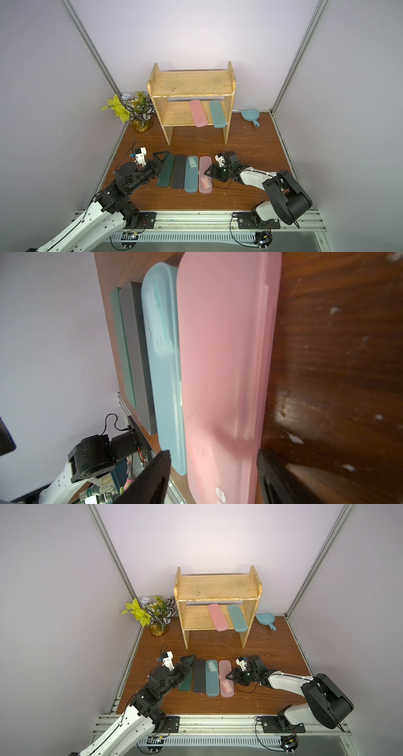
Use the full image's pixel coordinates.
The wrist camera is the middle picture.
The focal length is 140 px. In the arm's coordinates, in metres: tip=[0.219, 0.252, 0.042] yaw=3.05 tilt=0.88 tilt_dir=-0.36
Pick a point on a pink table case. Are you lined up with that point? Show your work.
Pink table case: pixel (222, 361)
Going straight down, the gripper lands at: (222, 450)
Gap right in the image ≈ -0.002 m
Gap up in the image ≈ 0.061 m
Image right, in the arm's axes = (cos(yaw), sin(yaw)) = (cos(3.05), sin(3.05)) = (-0.996, 0.091)
Image up, in the arm's axes = (-sin(yaw), cos(yaw)) = (-0.091, -0.996)
Move = gap right × image right + gap up × image up = -0.002 × (-0.996, 0.091) + 0.061 × (-0.091, -0.996) = (-0.004, -0.061) m
Target = tip + move = (0.219, 0.252) + (-0.004, -0.061) = (0.215, 0.191) m
Length of the move = √((-0.004)² + (-0.061)²) = 0.061 m
Lined up (within 0.02 m)? 0.061 ≥ 0.02, so no
